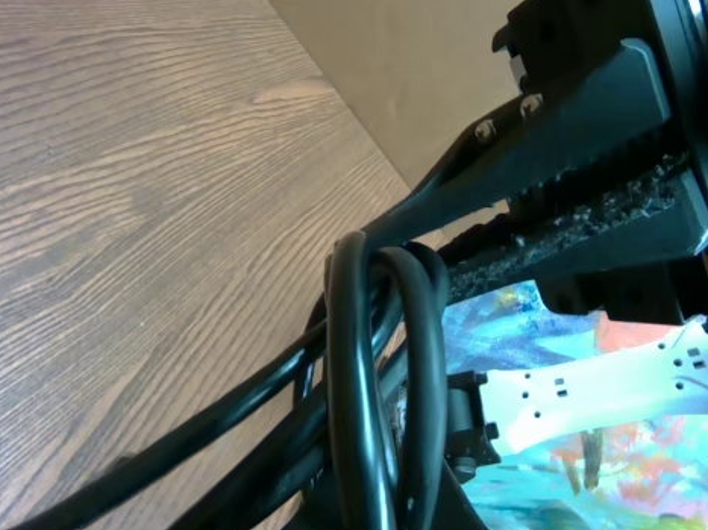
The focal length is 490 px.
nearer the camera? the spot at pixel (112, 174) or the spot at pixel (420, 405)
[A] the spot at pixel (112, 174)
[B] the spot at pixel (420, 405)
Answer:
[B] the spot at pixel (420, 405)
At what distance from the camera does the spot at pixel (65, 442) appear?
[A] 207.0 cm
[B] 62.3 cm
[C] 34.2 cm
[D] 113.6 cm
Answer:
[C] 34.2 cm
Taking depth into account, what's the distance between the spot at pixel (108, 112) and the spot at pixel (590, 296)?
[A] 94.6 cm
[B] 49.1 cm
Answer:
[B] 49.1 cm
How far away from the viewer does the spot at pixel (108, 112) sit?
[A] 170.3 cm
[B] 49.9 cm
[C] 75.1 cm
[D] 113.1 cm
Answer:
[B] 49.9 cm
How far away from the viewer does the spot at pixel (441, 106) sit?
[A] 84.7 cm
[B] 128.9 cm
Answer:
[A] 84.7 cm
